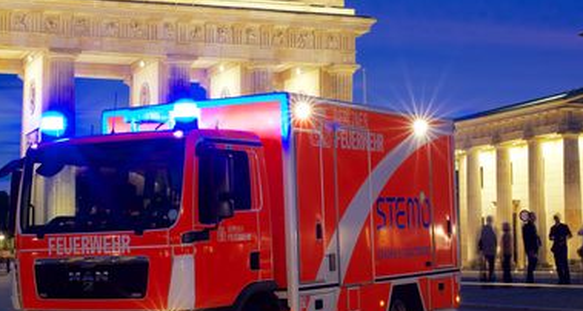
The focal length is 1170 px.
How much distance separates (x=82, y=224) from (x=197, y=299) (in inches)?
62.7

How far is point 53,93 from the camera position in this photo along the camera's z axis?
2263 inches

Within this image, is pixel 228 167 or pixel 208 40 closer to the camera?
pixel 228 167

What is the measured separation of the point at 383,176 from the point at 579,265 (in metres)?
35.2

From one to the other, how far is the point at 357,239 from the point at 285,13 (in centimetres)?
4646

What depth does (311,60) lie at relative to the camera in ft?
207

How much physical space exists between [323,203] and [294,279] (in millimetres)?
1257

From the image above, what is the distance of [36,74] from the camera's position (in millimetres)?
59359

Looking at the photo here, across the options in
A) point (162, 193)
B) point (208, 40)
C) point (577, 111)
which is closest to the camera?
point (162, 193)

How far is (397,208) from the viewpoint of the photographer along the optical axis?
17518 mm

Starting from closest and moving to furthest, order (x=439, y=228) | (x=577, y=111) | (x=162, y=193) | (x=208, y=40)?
1. (x=162, y=193)
2. (x=439, y=228)
3. (x=577, y=111)
4. (x=208, y=40)

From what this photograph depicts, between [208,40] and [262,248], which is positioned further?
[208,40]

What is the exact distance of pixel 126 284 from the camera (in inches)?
516

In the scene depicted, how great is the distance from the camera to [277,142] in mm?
14672

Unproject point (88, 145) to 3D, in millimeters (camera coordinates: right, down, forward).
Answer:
(-2413, -118, 13854)

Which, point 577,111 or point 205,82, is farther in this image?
point 205,82

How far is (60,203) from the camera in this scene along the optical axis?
1367cm

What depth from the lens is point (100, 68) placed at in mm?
64168

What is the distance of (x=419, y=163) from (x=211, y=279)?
5913mm

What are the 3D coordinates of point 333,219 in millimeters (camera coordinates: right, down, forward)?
(551, 847, 15576)

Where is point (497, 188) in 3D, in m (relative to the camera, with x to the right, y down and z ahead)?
(9.86, 1.58, 56.35)

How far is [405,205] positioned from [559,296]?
37.6 ft

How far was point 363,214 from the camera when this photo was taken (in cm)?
1646
